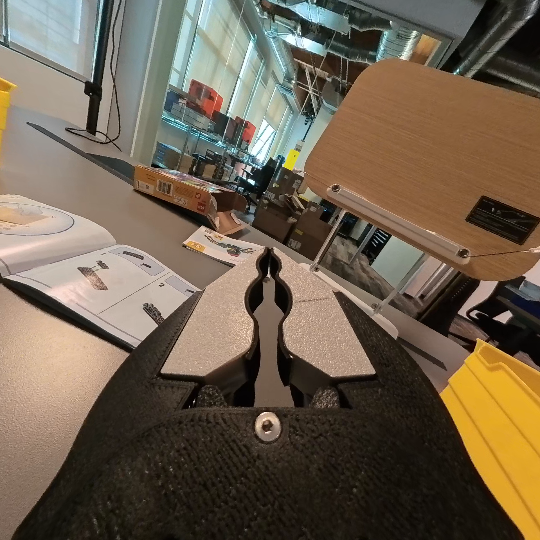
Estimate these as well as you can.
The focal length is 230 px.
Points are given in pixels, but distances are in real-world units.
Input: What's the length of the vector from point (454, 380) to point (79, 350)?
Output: Straight line: 31.9 centimeters.
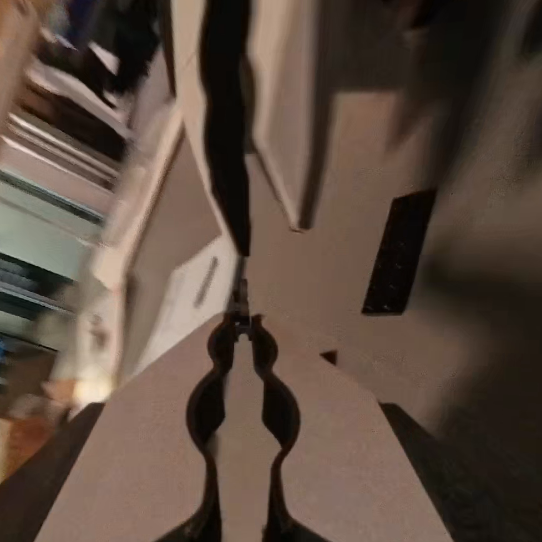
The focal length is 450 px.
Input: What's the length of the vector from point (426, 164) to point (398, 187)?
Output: Straight line: 1.3 centimeters.
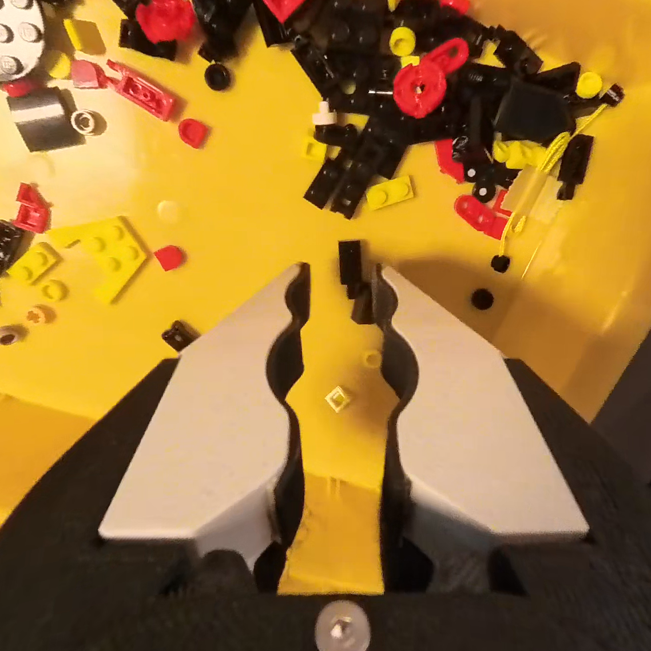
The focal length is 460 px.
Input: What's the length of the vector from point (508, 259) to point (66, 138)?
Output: Straight line: 15.5 centimeters.
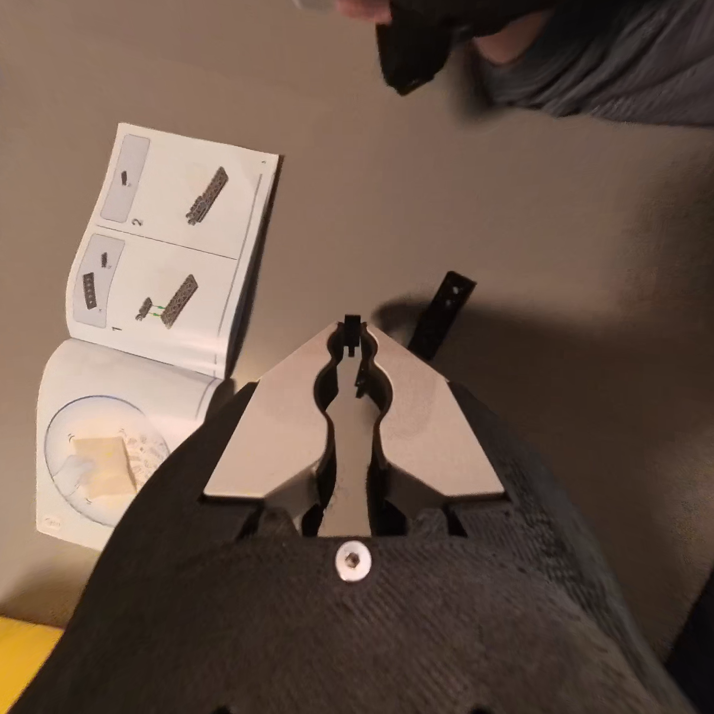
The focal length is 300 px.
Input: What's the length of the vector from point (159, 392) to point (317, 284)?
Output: Straight line: 11.0 centimeters.
